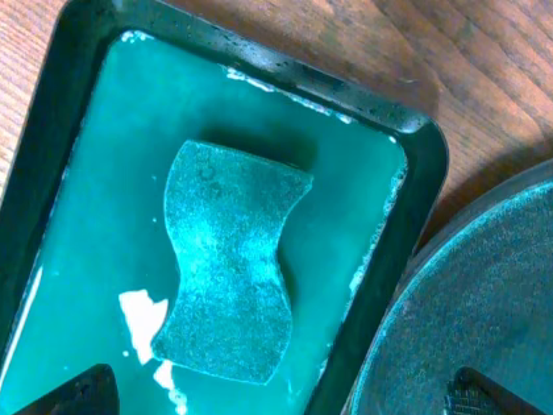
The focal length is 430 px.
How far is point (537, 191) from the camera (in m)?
0.248
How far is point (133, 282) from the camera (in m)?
0.240
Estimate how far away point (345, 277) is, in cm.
24.9
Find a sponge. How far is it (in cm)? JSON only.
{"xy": [235, 191], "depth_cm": 21.2}
